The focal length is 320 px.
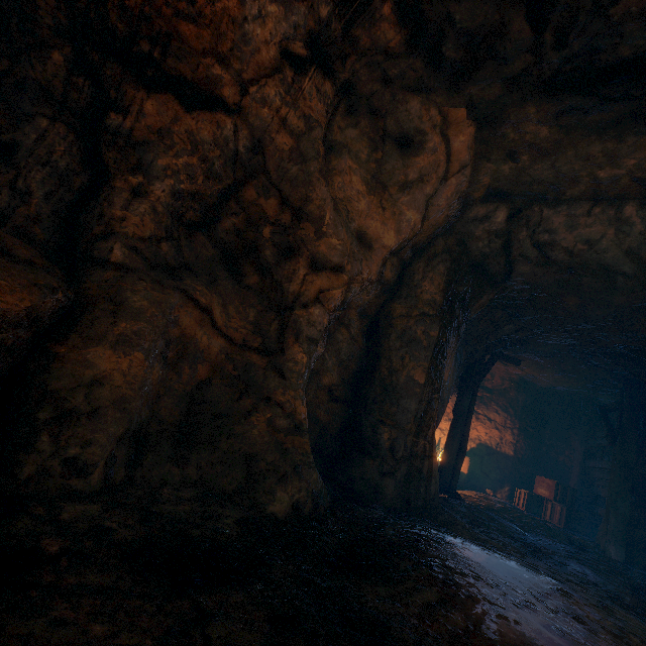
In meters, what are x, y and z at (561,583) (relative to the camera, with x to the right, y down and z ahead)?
(2.51, 2.75, 3.40)

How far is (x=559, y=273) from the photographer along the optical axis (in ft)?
18.4

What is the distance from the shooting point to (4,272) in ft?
5.79

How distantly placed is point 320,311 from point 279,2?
2807 millimetres

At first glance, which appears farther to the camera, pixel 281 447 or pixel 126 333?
pixel 281 447

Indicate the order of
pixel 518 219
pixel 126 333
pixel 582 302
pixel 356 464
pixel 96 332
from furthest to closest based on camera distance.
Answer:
1. pixel 582 302
2. pixel 518 219
3. pixel 356 464
4. pixel 126 333
5. pixel 96 332

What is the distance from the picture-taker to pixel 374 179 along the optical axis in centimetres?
438

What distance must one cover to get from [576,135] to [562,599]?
16.7 ft

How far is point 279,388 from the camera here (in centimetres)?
339

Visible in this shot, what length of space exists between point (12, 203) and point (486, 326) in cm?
862

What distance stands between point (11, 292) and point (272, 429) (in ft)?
7.31

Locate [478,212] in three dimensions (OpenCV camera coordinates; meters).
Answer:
(2.69, -1.91, 5.57)

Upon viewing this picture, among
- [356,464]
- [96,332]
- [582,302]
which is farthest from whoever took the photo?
[582,302]

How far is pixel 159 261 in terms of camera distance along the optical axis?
3.14 metres

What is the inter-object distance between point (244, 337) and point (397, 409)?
108 inches

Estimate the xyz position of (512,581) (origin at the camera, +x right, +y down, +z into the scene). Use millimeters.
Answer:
(1661, 2272, 2834)

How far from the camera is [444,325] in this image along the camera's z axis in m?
5.66

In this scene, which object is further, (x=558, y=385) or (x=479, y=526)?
(x=558, y=385)

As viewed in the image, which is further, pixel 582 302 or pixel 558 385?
pixel 558 385

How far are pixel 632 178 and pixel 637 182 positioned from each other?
0.12 metres

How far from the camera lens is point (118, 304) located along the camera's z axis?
243 centimetres

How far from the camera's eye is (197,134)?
3086 mm

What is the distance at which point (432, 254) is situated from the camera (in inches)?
224
